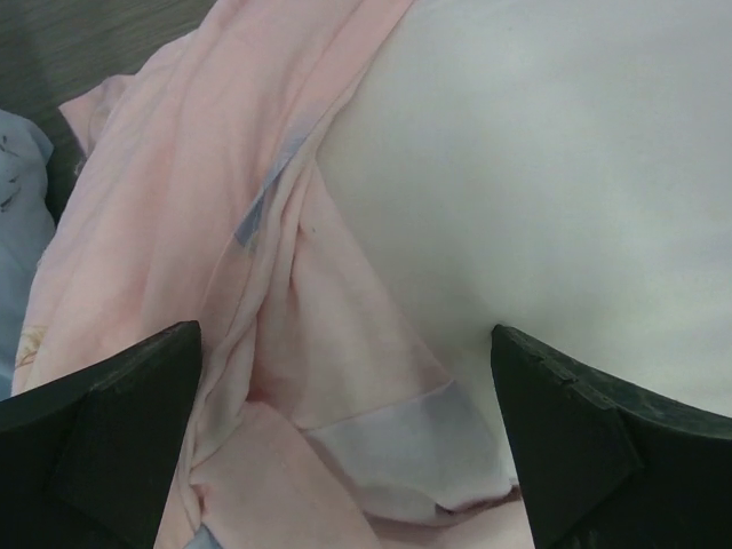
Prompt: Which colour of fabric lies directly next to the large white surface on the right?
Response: Pink fabric lies directly next to the large white surface.

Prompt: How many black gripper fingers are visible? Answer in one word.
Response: Two

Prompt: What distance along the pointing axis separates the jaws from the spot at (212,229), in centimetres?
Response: 2.1

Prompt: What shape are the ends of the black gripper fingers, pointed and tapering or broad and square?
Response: The ends of the black gripper fingers are tapering, with rounded tips.

